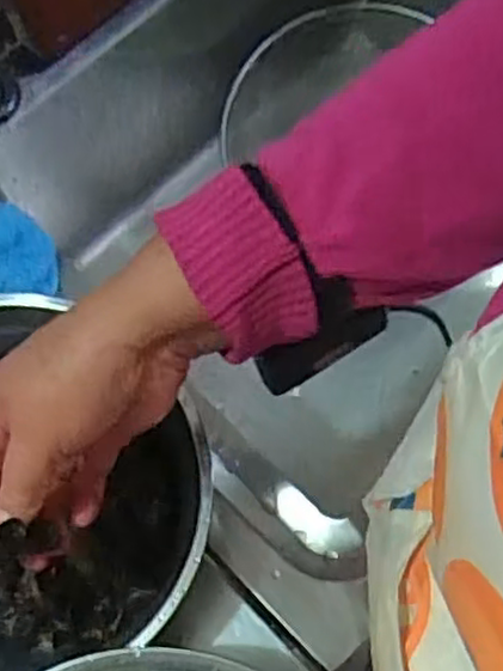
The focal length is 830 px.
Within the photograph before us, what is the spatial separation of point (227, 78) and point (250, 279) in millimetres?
566

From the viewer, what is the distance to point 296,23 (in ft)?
2.872

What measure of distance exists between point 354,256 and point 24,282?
32.0cm

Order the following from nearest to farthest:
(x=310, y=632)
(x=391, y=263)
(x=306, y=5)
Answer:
(x=391, y=263)
(x=310, y=632)
(x=306, y=5)

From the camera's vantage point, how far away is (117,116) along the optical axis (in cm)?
82.4

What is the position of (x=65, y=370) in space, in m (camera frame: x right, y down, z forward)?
(-0.083, 0.017, 0.375)

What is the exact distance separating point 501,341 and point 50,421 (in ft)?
0.703

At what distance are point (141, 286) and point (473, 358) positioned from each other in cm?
16.5

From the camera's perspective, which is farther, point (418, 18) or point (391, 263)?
point (418, 18)

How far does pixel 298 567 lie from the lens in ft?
1.802

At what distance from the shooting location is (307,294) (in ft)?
1.231

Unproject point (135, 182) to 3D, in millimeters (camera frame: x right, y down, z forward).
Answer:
(-116, -146, 879)

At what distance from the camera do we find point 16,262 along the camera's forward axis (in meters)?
0.614

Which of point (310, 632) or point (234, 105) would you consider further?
point (234, 105)

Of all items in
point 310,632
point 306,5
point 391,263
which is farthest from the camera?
point 306,5

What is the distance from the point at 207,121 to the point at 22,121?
0.789 feet

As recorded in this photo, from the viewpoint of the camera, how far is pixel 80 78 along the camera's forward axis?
2.406 ft

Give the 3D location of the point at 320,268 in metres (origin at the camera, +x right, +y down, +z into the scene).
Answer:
(0.030, -0.027, 0.371)

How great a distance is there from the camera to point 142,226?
0.905 metres

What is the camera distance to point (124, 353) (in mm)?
370

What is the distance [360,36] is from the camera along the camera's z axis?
2.927 feet

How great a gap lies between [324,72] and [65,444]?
63.0 cm

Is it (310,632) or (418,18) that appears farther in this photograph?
(418,18)
